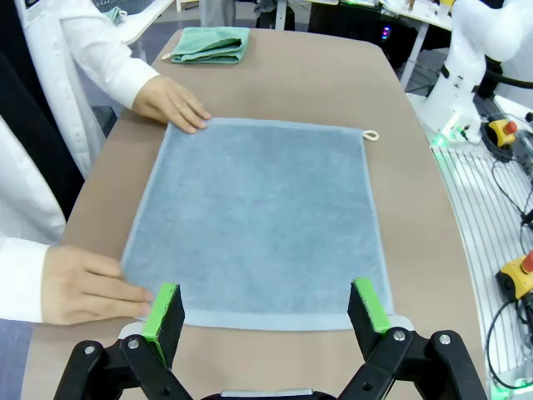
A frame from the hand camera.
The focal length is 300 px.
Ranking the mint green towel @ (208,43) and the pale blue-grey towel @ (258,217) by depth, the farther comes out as the mint green towel.
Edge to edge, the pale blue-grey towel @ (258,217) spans 34.3 centimeters.
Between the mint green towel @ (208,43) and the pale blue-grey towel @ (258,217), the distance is 49.5 centimeters.
